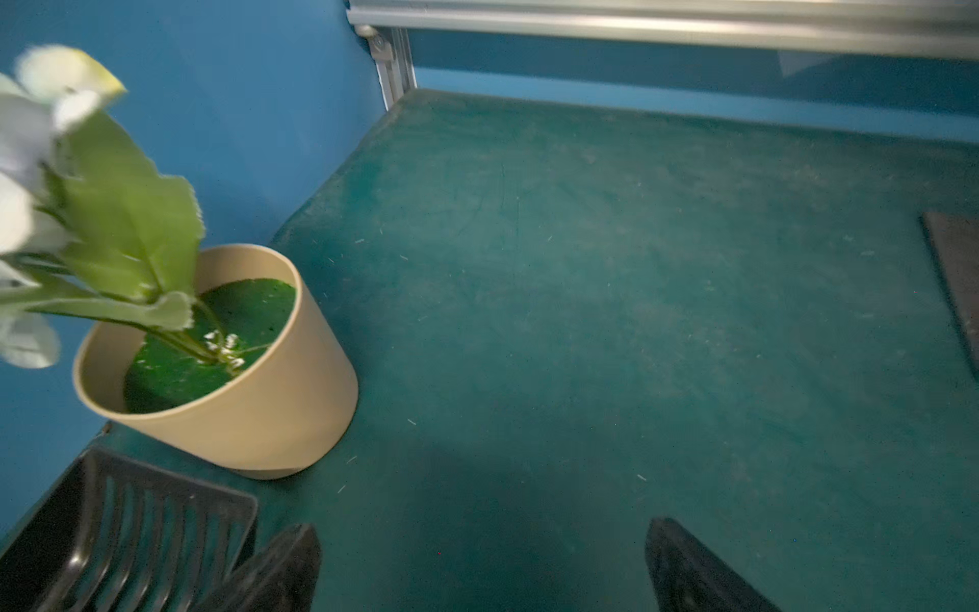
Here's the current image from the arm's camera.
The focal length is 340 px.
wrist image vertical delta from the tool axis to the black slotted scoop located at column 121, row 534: Down by 5.6 centimetres
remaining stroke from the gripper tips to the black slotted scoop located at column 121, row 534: 3.5 centimetres
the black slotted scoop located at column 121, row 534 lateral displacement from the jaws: Left by 16.1 centimetres
